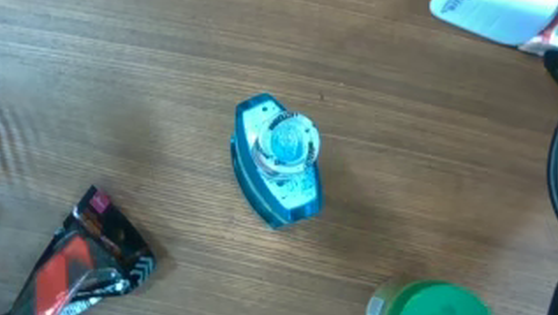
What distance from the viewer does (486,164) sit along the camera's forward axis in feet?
1.54

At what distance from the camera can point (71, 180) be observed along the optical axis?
441mm

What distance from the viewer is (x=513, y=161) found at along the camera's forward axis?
0.47m

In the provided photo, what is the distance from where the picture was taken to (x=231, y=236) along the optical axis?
1.458 ft

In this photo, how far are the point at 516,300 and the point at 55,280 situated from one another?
0.34 metres

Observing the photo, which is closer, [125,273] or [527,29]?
[125,273]

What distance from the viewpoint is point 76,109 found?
45.0 centimetres

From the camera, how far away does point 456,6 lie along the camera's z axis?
1.499 feet

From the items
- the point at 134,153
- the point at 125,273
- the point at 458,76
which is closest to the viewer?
the point at 125,273

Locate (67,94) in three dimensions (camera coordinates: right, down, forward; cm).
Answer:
(-17.0, -5.1, 45.1)

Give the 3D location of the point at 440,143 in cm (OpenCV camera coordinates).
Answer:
(13.2, -1.2, 47.0)

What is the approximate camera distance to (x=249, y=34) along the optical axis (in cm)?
47.1

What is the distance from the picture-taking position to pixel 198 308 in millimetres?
435

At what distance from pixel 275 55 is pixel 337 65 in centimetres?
5.2

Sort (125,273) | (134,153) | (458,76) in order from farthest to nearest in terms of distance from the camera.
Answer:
(458,76)
(134,153)
(125,273)

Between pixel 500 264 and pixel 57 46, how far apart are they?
395mm

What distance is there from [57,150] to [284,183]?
219mm

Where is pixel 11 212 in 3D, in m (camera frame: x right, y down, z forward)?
(-0.204, 0.041, 0.433)

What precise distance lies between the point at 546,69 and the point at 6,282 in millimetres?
464

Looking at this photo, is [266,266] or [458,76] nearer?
[266,266]

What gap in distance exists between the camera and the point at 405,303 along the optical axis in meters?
0.36

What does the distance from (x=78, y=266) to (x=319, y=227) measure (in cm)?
18.1
